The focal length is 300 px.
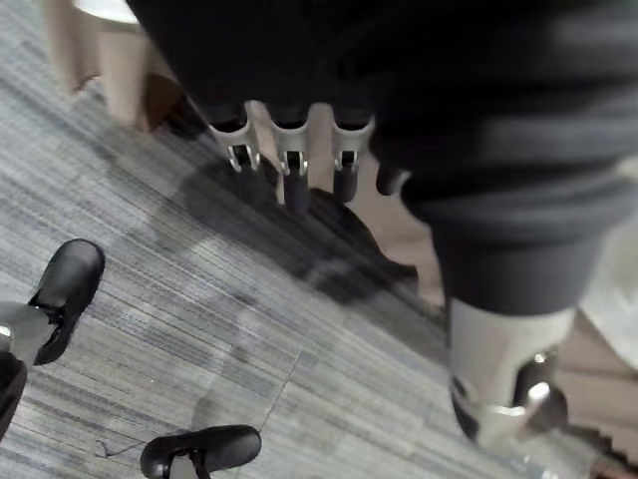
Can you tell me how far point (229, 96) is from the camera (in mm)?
98

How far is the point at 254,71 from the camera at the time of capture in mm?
85

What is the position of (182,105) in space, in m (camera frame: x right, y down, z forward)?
(-0.264, -0.262, 0.551)

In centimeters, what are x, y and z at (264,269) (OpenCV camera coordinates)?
(-12.5, 4.1, 59.5)

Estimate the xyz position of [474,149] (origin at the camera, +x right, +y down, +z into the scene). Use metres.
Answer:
(0.034, -0.023, 0.070)

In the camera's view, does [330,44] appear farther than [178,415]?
No

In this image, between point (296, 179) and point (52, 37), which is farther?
point (52, 37)

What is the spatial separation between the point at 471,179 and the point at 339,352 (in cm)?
61.7

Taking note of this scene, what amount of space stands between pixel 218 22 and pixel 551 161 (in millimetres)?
84

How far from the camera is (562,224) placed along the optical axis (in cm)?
7.4

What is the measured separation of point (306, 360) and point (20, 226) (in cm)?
52.6

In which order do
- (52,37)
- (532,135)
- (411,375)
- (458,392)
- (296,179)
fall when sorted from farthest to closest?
(411,375) → (52,37) → (296,179) → (458,392) → (532,135)

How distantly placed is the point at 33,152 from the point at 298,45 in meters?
0.609

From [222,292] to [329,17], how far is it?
0.555 meters

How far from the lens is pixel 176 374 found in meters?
0.537

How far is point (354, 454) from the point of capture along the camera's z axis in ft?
2.106

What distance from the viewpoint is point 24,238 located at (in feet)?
1.526

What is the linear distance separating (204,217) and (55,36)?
1.083ft

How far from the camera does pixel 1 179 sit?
1.485 feet

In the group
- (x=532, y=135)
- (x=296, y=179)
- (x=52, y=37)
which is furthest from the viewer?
(x=52, y=37)

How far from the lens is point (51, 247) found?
478 millimetres

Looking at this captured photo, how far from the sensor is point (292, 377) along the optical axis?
603mm

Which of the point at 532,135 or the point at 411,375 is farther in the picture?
the point at 411,375
